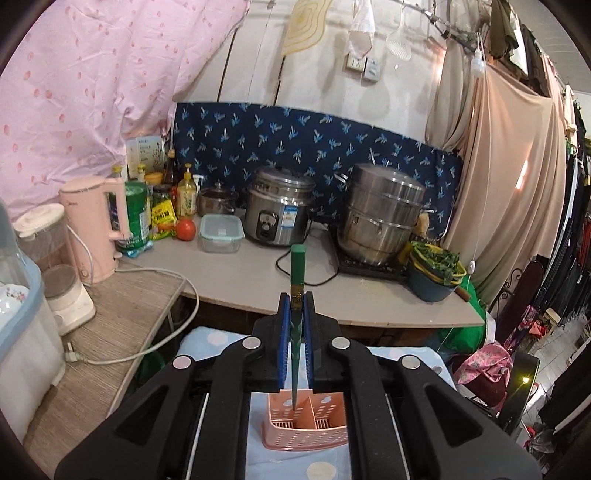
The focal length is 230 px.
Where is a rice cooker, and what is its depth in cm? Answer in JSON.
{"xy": [279, 211], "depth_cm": 74.4}
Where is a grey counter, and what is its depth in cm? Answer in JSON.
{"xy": [259, 281], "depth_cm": 63.3}
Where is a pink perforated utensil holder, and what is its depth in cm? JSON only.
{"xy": [307, 421], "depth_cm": 26.8}
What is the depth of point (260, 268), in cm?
68.9
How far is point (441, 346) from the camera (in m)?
0.820
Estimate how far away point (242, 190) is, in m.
1.033
